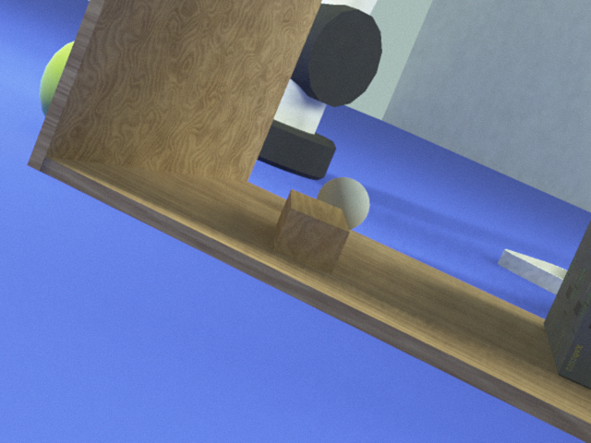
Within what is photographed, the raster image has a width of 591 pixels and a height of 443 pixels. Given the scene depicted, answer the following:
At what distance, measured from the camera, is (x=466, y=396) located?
37.5cm

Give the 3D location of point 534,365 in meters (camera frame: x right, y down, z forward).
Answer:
(0.098, 0.059, 0.448)

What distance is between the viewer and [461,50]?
18.628 ft

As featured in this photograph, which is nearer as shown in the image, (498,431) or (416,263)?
(498,431)

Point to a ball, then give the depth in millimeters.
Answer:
(346, 199), 592 millimeters

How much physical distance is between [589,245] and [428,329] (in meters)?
0.138

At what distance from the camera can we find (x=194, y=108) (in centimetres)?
55.9

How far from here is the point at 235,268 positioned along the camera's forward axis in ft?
1.400

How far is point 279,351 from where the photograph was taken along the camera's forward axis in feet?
1.089

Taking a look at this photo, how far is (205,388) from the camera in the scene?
26.9 cm

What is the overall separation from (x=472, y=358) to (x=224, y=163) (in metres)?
0.253

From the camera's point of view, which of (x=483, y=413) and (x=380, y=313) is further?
(x=380, y=313)

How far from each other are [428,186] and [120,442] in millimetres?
1341

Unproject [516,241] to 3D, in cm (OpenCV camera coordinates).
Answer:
(24.2, 2.2, 119.6)

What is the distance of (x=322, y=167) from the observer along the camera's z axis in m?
0.920

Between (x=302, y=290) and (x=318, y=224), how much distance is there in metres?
0.049

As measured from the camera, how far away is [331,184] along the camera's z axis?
0.599m

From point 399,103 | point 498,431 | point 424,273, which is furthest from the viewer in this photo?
point 399,103
